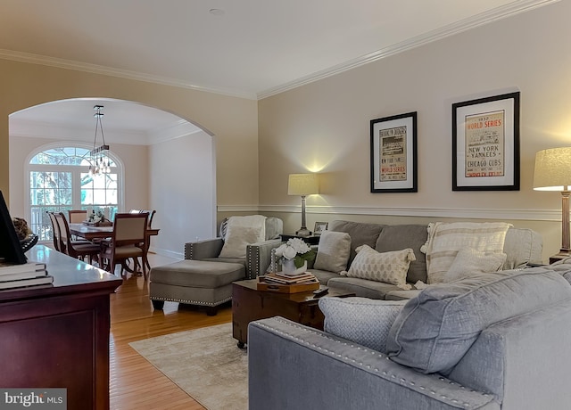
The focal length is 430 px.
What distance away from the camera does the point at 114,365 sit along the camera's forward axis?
9.96 feet

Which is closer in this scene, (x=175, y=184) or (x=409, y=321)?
(x=409, y=321)

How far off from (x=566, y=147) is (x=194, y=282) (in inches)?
133

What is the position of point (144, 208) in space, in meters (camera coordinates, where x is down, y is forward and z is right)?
(0.07, 9.42, -3.09)

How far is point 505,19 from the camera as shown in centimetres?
340

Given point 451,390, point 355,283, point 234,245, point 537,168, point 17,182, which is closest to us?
point 451,390

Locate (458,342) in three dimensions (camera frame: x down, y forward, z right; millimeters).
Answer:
(364, 1139, 455)

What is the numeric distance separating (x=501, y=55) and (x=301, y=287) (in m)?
2.43

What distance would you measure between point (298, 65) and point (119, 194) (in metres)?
5.85

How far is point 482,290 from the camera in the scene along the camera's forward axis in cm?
126

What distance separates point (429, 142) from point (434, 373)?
3.15 m

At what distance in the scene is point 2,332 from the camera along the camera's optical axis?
1.26m

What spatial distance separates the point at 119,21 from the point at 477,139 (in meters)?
3.16

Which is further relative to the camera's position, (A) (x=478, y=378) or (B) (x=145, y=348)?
(B) (x=145, y=348)

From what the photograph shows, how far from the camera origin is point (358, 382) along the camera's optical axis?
1270 mm

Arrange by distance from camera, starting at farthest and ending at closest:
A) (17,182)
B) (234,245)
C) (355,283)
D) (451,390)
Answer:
1. (17,182)
2. (234,245)
3. (355,283)
4. (451,390)

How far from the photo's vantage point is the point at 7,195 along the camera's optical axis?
4.41 metres

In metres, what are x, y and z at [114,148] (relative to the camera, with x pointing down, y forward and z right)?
(-1.18, 9.01, -3.56)

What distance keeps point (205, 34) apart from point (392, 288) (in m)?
2.72

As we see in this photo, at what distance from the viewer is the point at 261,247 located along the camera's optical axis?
14.9ft

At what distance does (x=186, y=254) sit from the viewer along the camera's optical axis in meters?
5.08

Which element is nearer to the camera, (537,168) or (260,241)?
(537,168)

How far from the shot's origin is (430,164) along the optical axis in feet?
13.2
